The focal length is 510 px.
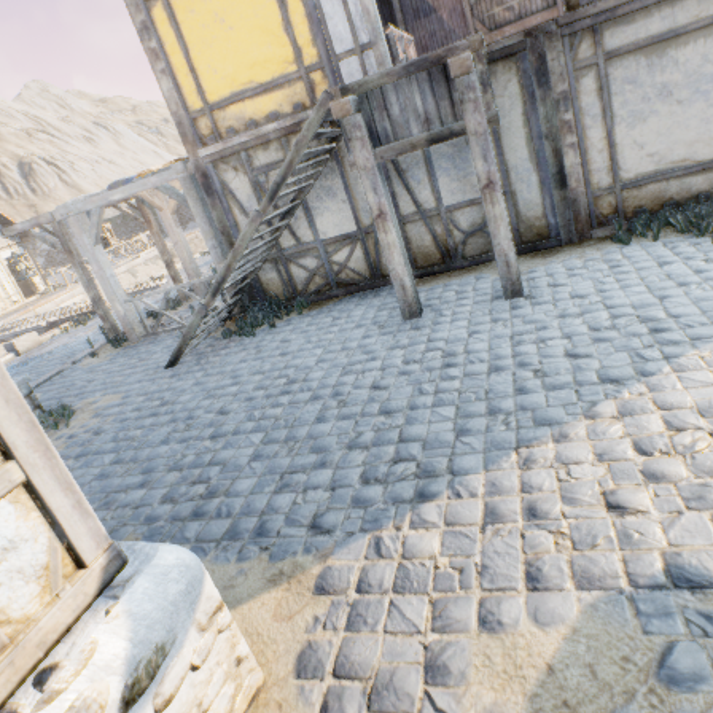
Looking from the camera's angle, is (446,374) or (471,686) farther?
(446,374)

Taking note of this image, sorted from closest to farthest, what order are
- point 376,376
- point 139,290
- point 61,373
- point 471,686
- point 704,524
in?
point 471,686 → point 704,524 → point 376,376 → point 61,373 → point 139,290

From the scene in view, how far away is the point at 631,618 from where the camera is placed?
246 centimetres

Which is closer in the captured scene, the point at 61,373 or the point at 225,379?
the point at 225,379

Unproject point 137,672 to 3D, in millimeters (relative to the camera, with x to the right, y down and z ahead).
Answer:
(-871, 1256, 2124)

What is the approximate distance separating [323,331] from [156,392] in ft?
8.56

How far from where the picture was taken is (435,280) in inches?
325

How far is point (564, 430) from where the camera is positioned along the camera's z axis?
384cm

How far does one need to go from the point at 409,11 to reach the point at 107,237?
9.25 m

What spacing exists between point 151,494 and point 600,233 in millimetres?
7003

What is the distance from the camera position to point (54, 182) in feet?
222

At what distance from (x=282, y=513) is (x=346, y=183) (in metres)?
5.80

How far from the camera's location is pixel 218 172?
28.5ft

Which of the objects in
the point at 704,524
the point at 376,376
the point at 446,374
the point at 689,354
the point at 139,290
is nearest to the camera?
the point at 704,524

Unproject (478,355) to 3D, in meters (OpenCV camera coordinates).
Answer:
(1.30, -0.02, 5.39)

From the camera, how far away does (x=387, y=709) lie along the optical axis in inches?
97.1

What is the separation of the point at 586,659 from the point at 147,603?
1.96 metres

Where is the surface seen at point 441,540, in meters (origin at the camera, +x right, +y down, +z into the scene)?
(0.54, 1.16, 3.28)

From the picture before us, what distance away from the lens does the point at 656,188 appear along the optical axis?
717cm

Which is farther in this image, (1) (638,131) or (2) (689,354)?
(1) (638,131)

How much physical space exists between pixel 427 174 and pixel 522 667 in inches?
273

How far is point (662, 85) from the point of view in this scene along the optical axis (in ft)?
21.6

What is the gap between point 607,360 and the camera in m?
4.51
